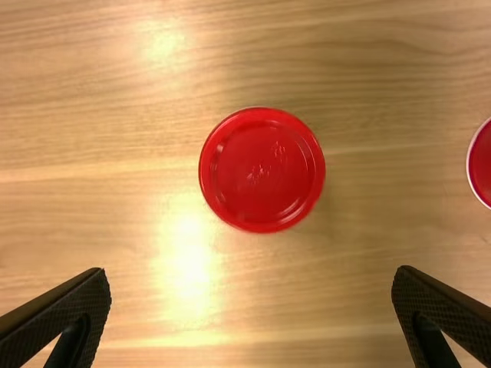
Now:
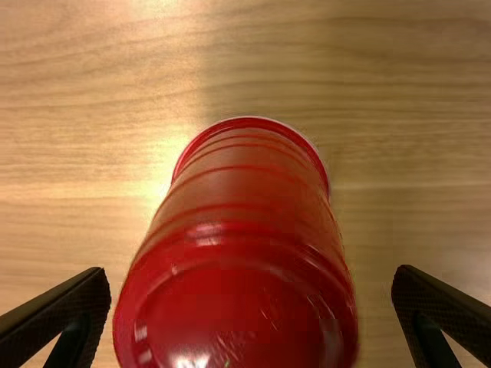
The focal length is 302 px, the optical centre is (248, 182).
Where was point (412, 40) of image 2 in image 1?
[357, 54]
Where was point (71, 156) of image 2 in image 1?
[133, 140]
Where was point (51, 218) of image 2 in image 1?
[114, 189]
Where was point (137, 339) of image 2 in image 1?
[211, 172]
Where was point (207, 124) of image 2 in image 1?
[228, 114]
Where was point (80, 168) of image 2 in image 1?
[138, 149]
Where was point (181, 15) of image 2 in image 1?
[211, 46]
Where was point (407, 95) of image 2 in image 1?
[359, 88]
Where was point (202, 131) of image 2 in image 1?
[225, 118]
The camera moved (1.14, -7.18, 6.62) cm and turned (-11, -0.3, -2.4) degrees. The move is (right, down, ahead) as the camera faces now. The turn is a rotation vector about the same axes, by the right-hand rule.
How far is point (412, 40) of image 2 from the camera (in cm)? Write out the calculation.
Match in image 1: (357, 54)
Lens distortion: small
With the camera's turn undone = (357, 54) rotated by (11, 0.3, 2.4) degrees = (378, -16)
Parallax in y = -16 - 40 = -56 px
Pixels from centre = -16 - 182 = -198 px
Depth = (focal length × move down - pixels from centre × move ahead) / parallax = (302 × (-7.18) - (-198) × 6.62) / (-56) = (-2168.36 - (-1310.76)) / (-56) = -857.6 / (-56) = 15.3 cm
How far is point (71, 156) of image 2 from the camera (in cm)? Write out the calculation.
Match in image 1: (133, 140)
Lens distortion: small
With the camera's turn undone = (133, 140) rotated by (11, 0.3, 2.4) degrees = (132, 74)
Parallax in y = 74 - 156 = -82 px
Pixels from centre = 74 - 182 = -108 px
Depth = (focal length × move down - pixels from centre × move ahead) / parallax = (302 × (-7.18) - (-108) × 6.62) / (-82) = (-2168.36 - (-714.96)) / (-82) = -1453.4 / (-82) = 17.7 cm
